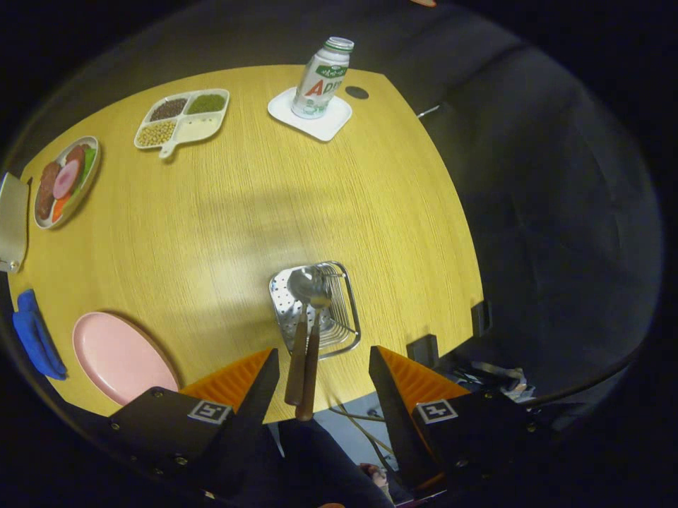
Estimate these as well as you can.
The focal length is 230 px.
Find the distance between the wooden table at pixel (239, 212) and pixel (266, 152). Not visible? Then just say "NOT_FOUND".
12.8 cm

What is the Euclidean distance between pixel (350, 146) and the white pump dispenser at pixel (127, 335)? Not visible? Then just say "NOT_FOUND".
NOT_FOUND

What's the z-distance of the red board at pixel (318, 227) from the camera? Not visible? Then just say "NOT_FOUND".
NOT_FOUND

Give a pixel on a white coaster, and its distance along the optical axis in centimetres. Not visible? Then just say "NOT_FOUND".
(308, 117), 35.5 cm

